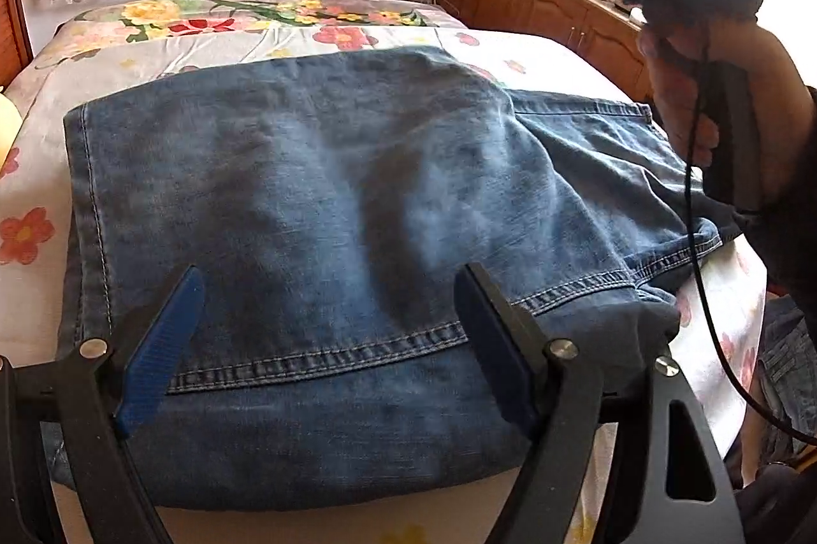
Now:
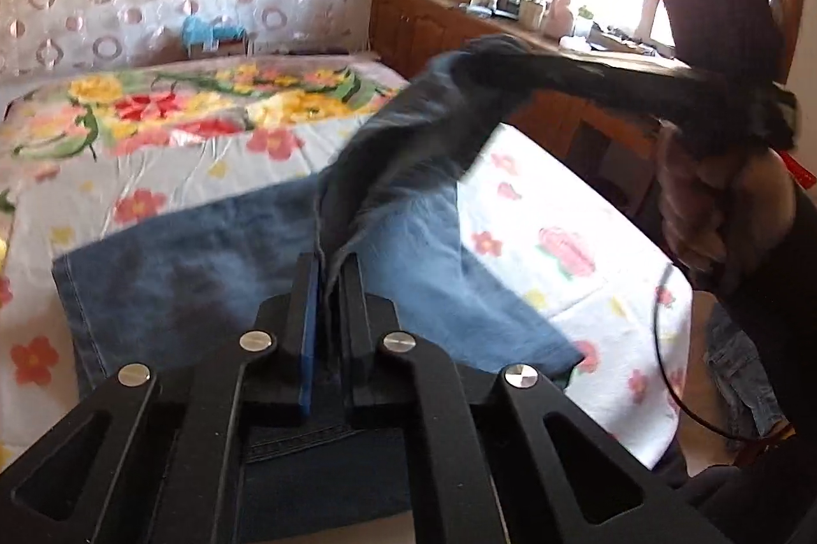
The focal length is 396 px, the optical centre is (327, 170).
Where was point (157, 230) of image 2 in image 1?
[203, 79]
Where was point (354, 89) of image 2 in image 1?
hidden
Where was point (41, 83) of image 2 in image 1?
[94, 7]
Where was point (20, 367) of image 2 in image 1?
[6, 243]
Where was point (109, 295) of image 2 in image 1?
[128, 149]
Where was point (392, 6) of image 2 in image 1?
out of view
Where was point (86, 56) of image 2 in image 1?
out of view
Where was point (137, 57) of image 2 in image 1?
out of view
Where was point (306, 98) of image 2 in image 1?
hidden
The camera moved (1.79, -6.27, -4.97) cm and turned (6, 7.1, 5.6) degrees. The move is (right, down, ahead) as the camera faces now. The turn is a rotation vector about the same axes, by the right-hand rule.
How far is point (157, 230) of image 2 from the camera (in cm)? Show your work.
In image 1: (203, 79)
Lens distortion: too large to triangulate
Depth by eye ≈ 26.0 cm
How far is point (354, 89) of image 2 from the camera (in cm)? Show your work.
In image 1: hidden, so can't triangulate
Depth by eye ≈ 131.6 cm
